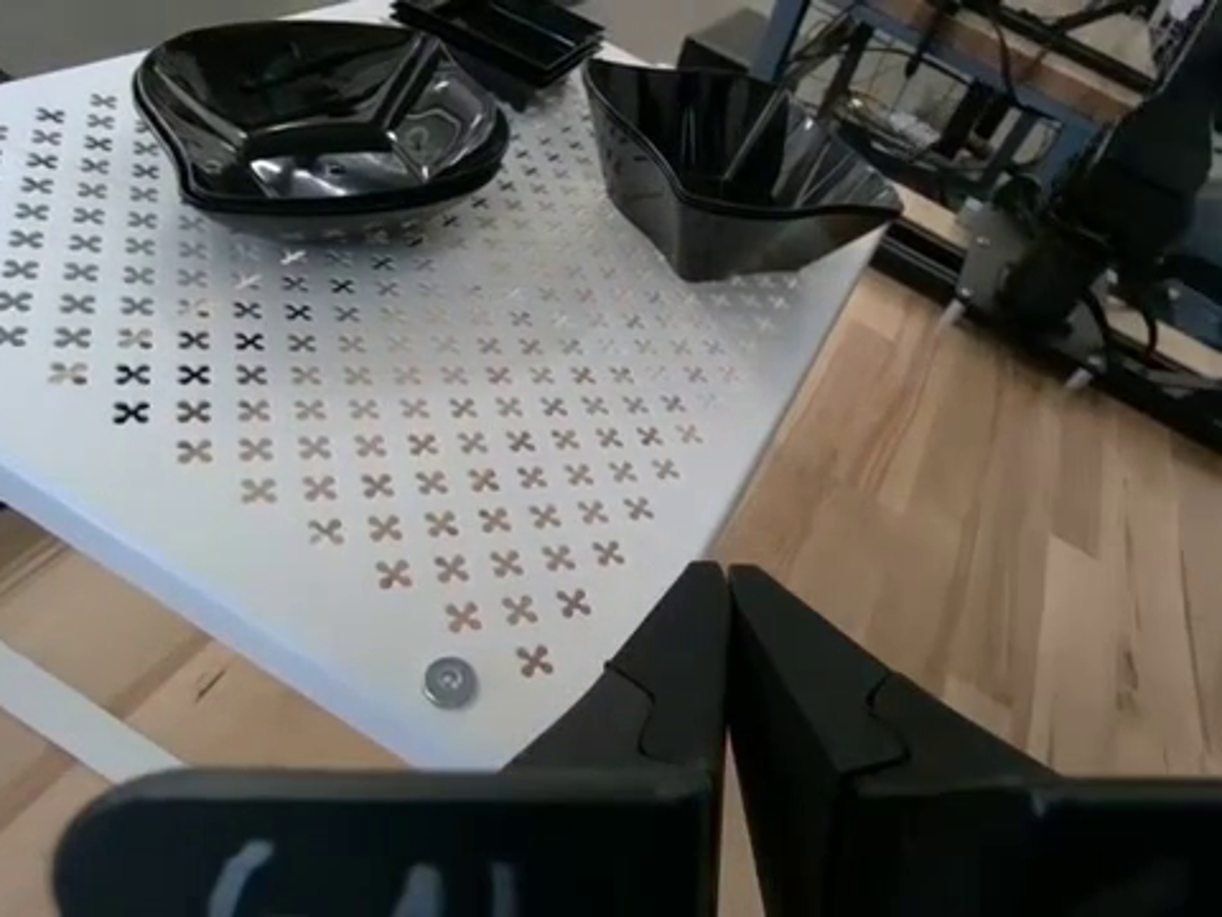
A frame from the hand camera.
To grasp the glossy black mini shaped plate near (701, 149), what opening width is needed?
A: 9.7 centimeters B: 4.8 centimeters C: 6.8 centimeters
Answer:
A
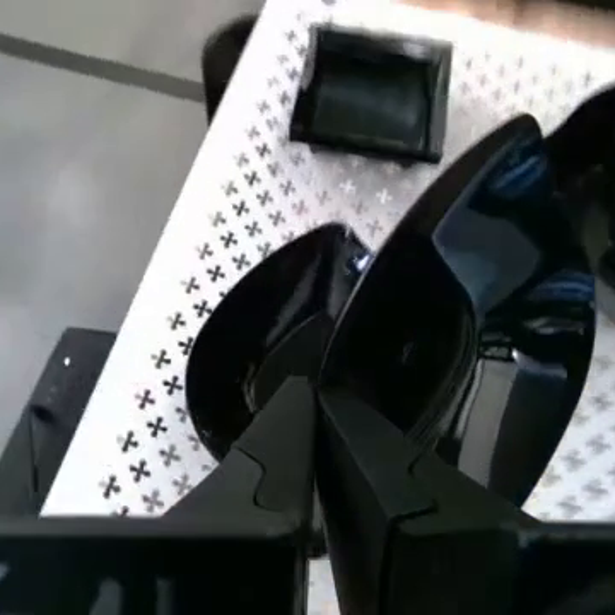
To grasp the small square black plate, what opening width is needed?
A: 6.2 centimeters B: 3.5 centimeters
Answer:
A
